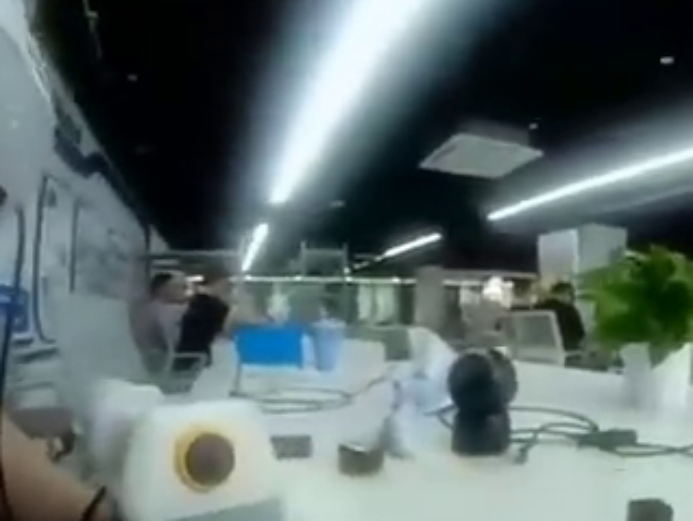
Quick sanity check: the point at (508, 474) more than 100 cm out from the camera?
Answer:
nope
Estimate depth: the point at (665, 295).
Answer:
64.8 cm
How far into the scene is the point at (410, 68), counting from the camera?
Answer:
294.2 cm
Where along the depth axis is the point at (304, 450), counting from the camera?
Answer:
56.2 cm
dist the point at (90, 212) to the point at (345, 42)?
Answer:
235.6 cm
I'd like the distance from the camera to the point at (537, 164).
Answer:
410.8 cm
